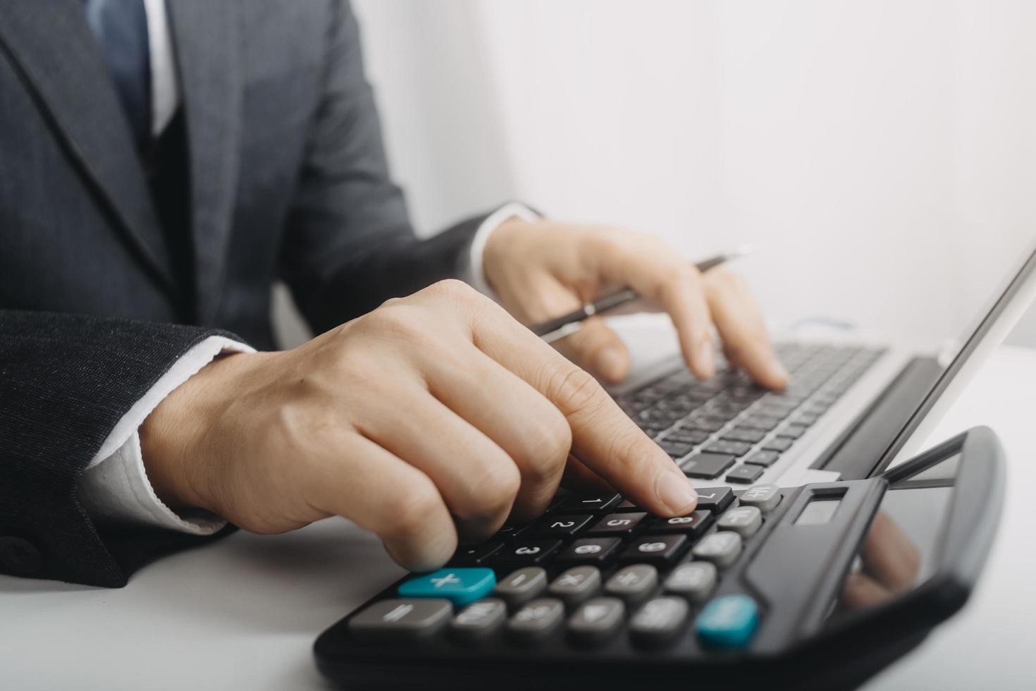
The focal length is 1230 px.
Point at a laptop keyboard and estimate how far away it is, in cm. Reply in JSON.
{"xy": [744, 412], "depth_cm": 54.0}
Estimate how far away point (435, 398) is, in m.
0.376
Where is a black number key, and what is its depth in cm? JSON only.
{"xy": [655, 549], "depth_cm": 33.8}
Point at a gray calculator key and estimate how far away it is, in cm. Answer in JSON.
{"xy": [402, 618], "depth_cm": 31.9}
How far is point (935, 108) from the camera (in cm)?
89.3
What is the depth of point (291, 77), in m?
0.824
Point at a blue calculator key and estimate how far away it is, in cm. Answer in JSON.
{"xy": [451, 585], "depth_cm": 33.3}
